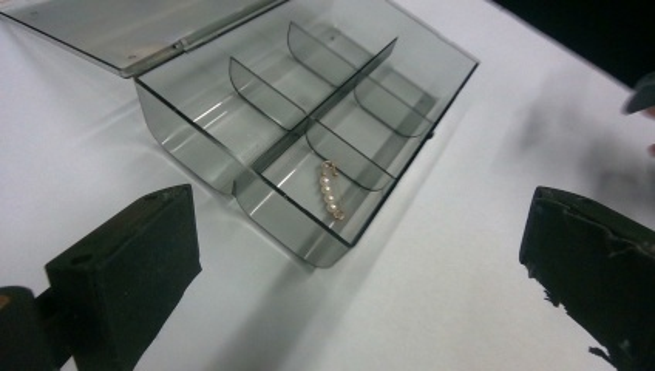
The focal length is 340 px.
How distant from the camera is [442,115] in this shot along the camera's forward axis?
0.194m

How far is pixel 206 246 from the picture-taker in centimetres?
16.4

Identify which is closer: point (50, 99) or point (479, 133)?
point (50, 99)

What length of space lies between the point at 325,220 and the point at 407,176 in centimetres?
6.9

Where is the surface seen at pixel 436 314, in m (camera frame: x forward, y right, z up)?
(0.181, 0.059, -0.070)

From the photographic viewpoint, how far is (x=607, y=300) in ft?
0.211

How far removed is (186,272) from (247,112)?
0.479 ft

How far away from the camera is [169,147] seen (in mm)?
175

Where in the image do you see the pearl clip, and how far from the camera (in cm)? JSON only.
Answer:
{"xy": [332, 190], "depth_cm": 20.0}

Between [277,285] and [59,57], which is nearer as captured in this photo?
[277,285]

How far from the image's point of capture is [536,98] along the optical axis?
0.316 metres

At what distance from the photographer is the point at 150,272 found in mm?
68

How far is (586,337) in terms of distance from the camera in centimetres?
20.1

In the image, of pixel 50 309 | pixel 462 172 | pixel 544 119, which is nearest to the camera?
pixel 50 309

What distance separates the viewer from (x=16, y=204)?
0.490ft

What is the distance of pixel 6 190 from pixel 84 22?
0.121 metres

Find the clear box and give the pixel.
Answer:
(192, 122)

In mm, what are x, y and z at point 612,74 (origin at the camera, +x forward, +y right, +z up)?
(419, 359, 140)
